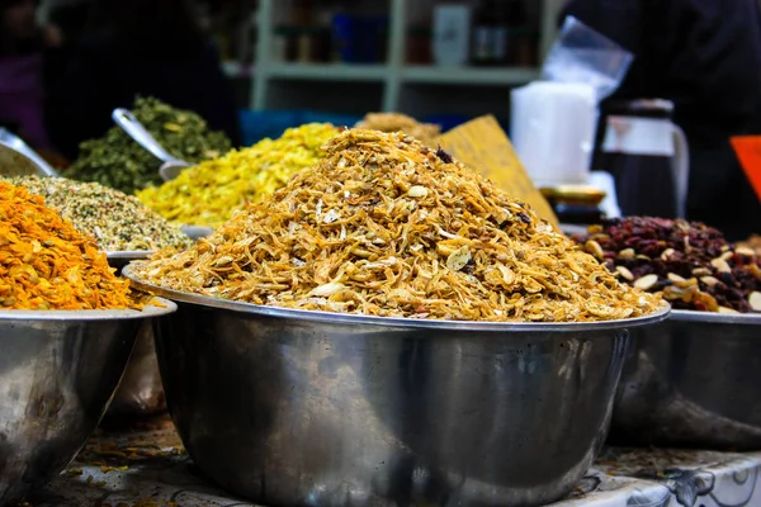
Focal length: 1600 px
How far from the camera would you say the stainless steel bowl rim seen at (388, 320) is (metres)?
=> It's roughly 1.120 metres from the lens.
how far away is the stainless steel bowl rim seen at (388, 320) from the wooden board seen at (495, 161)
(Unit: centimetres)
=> I'd say 57.9 centimetres.
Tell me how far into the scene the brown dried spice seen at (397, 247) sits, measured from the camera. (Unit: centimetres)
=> Its depth is about 120.4 centimetres.
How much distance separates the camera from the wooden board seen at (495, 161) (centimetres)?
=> 166.9 centimetres.
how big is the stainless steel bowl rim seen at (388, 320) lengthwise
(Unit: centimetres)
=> It measures roughly 38.4 centimetres.
